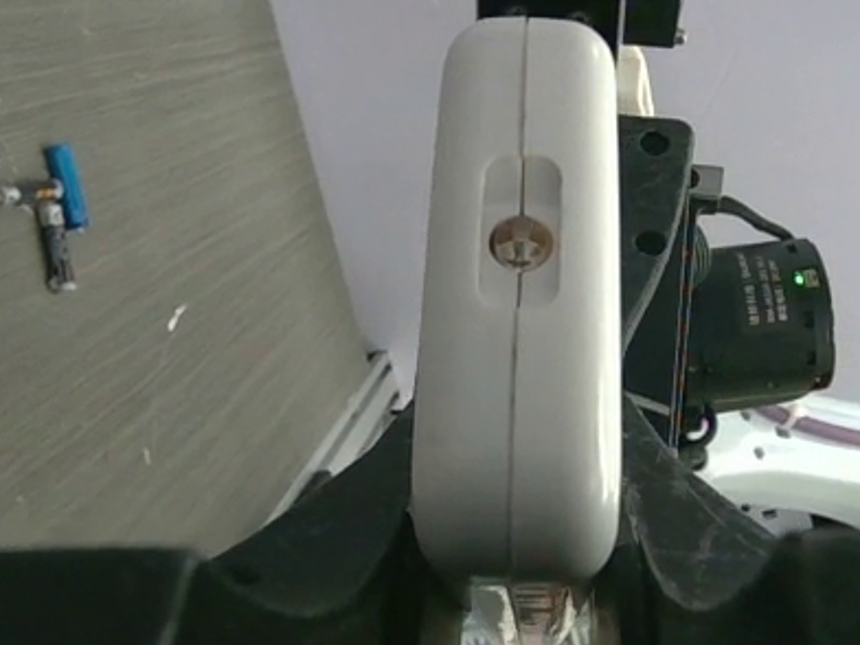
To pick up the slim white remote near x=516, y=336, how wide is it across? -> Best guess: 0.7 inches.
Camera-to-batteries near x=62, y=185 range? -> 18.4 inches, roughly.
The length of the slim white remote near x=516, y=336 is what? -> Around 2.2 inches, longest side.
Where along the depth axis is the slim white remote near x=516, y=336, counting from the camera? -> Depth: 3.4 inches.
